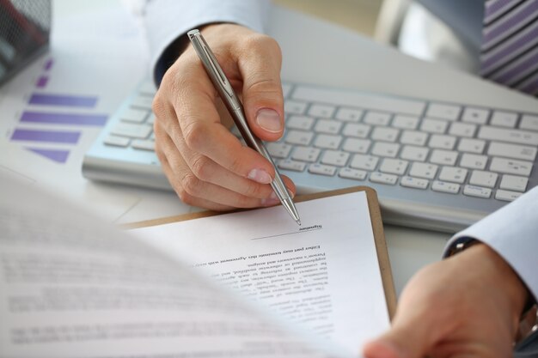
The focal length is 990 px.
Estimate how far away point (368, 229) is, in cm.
57.7
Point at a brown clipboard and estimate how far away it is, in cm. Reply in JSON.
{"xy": [310, 197], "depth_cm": 60.4}
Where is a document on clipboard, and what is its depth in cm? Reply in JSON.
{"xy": [296, 259], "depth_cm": 56.2}
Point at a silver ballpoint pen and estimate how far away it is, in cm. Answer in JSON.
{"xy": [239, 115], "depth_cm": 59.2}
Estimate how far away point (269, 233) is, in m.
0.586
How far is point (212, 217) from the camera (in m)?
0.604
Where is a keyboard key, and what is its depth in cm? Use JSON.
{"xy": [358, 100], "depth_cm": 68.9}
